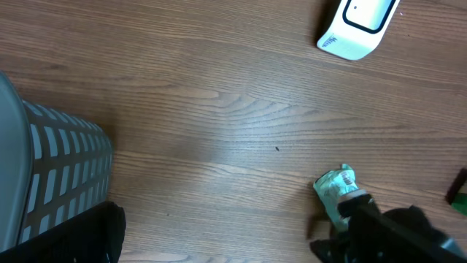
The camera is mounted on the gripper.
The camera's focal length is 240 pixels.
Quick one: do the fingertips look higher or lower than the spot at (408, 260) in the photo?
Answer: higher
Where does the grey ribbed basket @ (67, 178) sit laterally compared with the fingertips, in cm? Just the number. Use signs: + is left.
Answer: +15.3
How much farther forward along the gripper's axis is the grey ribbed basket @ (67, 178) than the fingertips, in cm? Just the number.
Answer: 10.3
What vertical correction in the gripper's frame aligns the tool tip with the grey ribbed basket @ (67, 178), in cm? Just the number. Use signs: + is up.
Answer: -6.0
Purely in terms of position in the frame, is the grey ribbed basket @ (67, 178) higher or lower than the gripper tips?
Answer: higher
